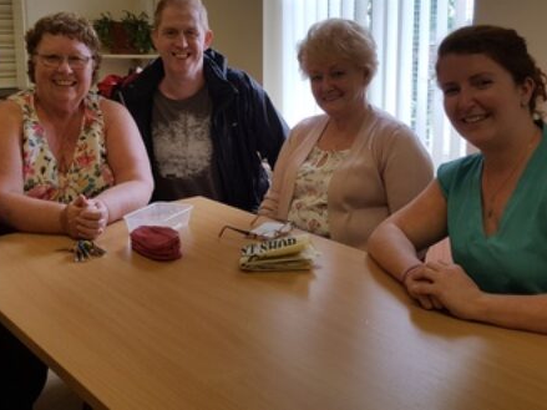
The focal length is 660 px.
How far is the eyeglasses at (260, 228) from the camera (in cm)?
175.3
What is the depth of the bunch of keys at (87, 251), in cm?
162.5
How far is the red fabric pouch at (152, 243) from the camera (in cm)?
160.0
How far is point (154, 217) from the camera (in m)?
1.83
